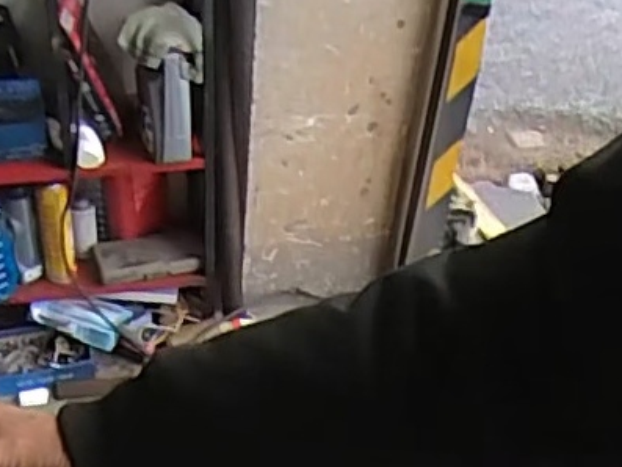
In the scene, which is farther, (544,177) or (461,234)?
(544,177)

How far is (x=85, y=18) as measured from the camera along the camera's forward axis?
5.121 feet

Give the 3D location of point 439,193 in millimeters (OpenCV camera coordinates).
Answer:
(259, -80, 1842)

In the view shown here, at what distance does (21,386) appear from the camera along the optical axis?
1.719 meters

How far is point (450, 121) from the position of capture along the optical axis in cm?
170.9

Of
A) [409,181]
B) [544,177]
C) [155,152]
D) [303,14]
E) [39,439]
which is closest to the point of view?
[39,439]

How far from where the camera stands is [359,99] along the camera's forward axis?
164.7 cm

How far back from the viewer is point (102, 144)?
1.619 metres

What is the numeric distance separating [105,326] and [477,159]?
4.317 ft

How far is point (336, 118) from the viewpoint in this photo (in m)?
1.670

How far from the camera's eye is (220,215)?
178.4cm

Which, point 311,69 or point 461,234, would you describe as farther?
point 461,234

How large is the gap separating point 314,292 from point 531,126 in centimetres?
116.4

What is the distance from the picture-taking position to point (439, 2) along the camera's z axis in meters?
1.542

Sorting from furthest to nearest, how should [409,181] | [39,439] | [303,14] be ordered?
[409,181], [303,14], [39,439]

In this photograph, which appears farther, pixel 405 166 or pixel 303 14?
pixel 405 166

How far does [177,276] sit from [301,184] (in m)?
0.309

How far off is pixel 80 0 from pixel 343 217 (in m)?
0.667

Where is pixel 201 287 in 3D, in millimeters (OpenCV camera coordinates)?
(-228, 112, 1861)

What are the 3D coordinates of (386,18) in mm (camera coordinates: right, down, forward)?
(124, -357, 1530)

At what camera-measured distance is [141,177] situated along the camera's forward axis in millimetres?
1667

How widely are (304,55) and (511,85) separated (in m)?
1.406

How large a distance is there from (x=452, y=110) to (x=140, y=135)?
0.575 m
